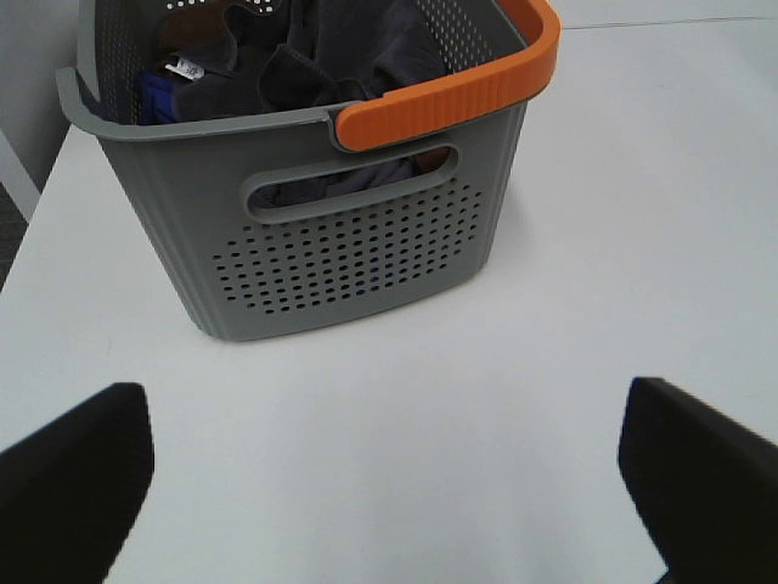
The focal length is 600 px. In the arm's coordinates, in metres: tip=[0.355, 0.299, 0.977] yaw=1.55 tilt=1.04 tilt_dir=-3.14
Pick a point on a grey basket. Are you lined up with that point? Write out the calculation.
Grey basket: pixel (354, 260)
Going straight down, the gripper lands: below the image
Gap right in the image ≈ -0.024 m
Gap up in the image ≈ 0.187 m
Image right, in the arm's axes = (cos(yaw), sin(yaw)) = (cos(1.55), sin(1.55)) = (0.021, 1.000)
Image up, in the arm's axes = (-sin(yaw), cos(yaw)) = (-1.000, 0.021)
Move = gap right * image right + gap up * image up = -0.024 * (0.021, 1.000) + 0.187 * (-1.000, 0.021) = (-0.188, -0.020) m
New position = tip + move = (0.355, 0.299) + (-0.188, -0.020) = (0.167, 0.279) m
Distance to move = sqrt((-0.188)^2 + (-0.020)^2) = 0.189 m
Lined up (within 0.02 m)? 0.189 >= 0.02, so no
